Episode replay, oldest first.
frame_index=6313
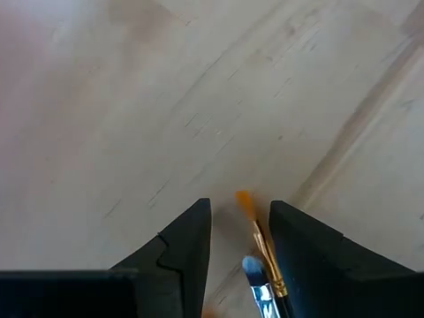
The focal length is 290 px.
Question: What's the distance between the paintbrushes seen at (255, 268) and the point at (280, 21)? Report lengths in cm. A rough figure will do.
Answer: 9 centimetres

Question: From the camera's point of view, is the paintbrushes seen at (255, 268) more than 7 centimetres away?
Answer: Yes

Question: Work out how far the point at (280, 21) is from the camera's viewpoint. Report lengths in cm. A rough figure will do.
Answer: 11 centimetres

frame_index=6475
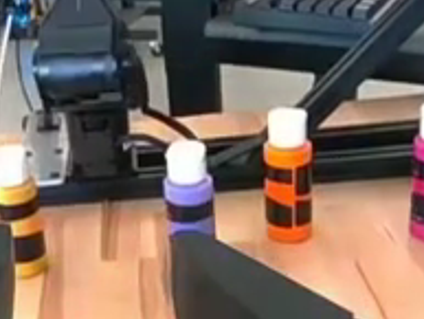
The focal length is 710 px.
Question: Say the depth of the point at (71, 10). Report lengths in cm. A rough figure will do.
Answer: 58 centimetres

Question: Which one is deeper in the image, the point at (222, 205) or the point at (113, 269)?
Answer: The point at (222, 205)

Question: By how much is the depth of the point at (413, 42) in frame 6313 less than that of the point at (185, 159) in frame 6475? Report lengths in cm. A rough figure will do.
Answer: 40 centimetres

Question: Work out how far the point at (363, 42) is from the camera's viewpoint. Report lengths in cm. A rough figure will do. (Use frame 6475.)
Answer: 62 centimetres

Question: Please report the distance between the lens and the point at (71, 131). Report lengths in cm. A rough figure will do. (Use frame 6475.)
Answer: 62 centimetres

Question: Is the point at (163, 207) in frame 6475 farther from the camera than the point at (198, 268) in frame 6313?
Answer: Yes

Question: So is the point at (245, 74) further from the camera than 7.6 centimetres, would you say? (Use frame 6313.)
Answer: Yes

